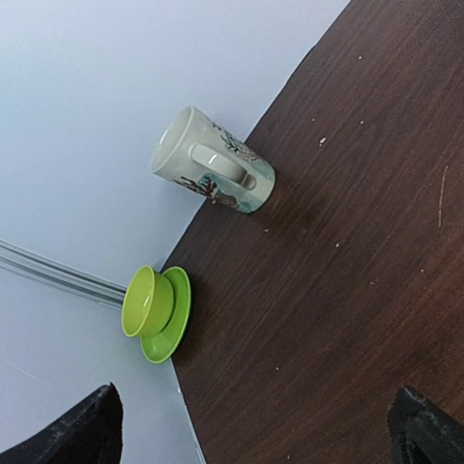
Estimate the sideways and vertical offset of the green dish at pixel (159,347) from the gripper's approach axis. The sideways and vertical offset from the gripper's axis to the green dish at pixel (159,347) is 5.6 inches to the left and 9.5 inches down.
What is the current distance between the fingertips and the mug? Distance from the claw tips to the mug is estimated at 10.3 inches.
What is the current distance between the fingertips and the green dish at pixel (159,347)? Distance from the claw tips to the green dish at pixel (159,347) is estimated at 15.7 inches.
